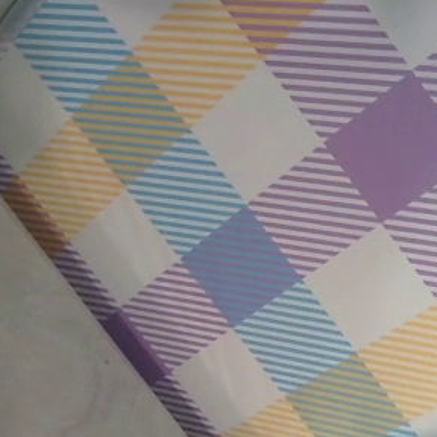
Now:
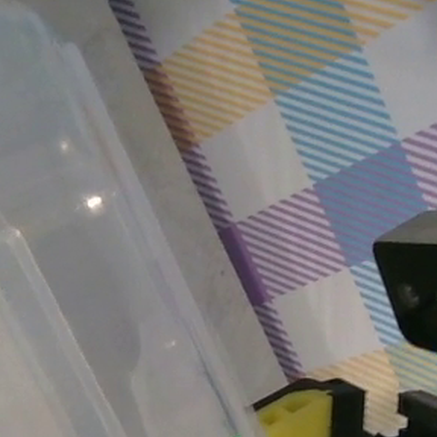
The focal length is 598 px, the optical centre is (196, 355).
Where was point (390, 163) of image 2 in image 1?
[243, 226]
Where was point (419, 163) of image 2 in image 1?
[268, 220]
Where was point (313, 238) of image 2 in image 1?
[194, 308]
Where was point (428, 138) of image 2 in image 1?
[270, 198]
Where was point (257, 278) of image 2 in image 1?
[153, 354]
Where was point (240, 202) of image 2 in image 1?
[119, 288]
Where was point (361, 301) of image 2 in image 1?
[253, 356]
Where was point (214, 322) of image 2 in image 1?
[103, 412]
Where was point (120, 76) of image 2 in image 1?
out of view
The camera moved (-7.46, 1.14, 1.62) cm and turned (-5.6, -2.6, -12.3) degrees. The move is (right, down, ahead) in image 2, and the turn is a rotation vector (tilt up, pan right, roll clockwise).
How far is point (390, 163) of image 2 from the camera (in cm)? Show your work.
Same point in image 1: (243, 226)
Lens distortion: small
Corrected for the turn = (243, 226) rotated by (5.6, 2.6, 12.3) degrees = (305, 179)
Disparity in x = 305 - 390 = -85 px
Pixels from centre = 305 - 196 = 109 px
Depth = (focal length × move right - pixels from centre × move ahead) / disparity = (598 × (-7.46) - 109 × 1.62) / (-85) = (-4461.08 - 176.58) / (-85) = -4637.66 / (-85) = 54.6 cm
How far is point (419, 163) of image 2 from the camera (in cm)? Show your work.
Same point in image 1: (268, 220)
Lens distortion: small
Corrected for the turn = (268, 220) rotated by (5.6, 2.6, 12.3) degrees = (332, 178)
Disparity in x = 332 - 419 = -87 px
Pixels from centre = 332 - 196 = 136 px
Depth = (focal length × move right - pixels from centre × move ahead) / disparity = (598 × (-7.46) - 136 × 1.62) / (-87) = (-4461.08 - 220.32) / (-87) = -4681.4 / (-87) = 53.8 cm
